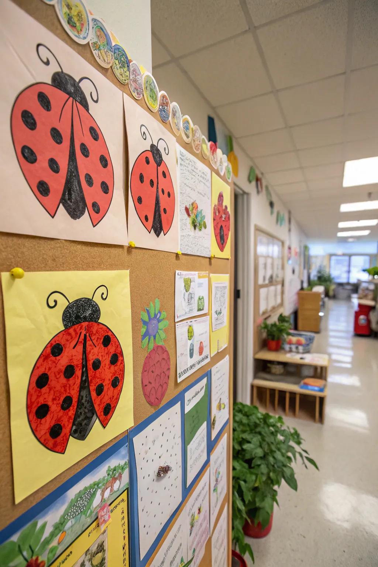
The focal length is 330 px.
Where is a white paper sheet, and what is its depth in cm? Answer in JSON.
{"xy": [152, 485], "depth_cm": 66.3}
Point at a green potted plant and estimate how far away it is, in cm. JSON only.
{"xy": [260, 470], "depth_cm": 123.8}
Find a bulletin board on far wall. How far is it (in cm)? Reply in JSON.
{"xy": [267, 279], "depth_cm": 305.3}
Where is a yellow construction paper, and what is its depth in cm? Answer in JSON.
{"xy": [215, 203], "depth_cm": 92.4}
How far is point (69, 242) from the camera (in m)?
0.489
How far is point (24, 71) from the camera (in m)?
0.423
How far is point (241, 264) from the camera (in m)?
2.488
